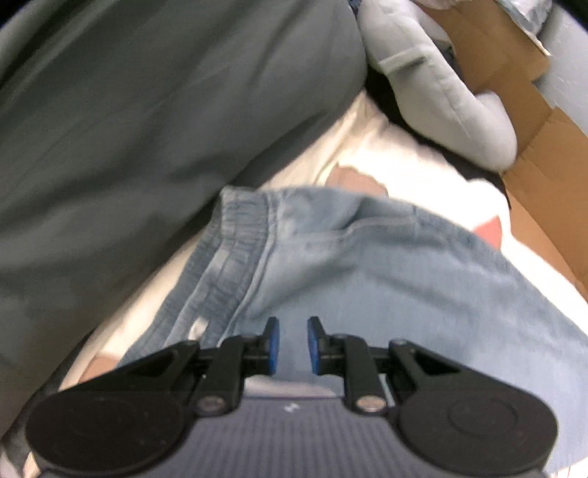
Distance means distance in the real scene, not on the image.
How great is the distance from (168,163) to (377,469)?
0.634 ft

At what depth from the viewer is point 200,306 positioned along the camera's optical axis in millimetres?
198

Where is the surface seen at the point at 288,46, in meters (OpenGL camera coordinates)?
(-0.008, 0.166, -0.168)

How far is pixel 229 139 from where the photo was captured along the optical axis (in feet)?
0.595

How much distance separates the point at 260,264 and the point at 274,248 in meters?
0.016

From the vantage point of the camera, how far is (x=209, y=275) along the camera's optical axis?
0.661 feet

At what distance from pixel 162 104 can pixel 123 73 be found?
3.6 cm

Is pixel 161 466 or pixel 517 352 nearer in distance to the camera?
pixel 161 466

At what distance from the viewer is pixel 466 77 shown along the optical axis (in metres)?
0.300

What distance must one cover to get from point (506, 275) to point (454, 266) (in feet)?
0.249

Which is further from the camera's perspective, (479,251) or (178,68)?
(479,251)

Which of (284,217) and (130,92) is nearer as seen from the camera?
(130,92)

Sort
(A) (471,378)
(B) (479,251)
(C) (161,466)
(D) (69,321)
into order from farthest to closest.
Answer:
(B) (479,251) → (D) (69,321) → (A) (471,378) → (C) (161,466)

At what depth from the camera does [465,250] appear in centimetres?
22.6

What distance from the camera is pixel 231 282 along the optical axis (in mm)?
201

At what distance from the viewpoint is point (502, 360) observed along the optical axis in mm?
213

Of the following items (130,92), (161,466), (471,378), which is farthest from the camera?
(130,92)

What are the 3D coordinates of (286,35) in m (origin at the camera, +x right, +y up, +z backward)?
(-0.010, 0.175, -0.162)

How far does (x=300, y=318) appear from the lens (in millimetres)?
213

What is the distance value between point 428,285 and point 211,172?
0.205 metres

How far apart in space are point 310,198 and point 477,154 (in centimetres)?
20.8

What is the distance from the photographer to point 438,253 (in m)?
0.227

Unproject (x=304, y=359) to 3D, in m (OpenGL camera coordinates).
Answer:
(0.004, -0.081, -0.203)
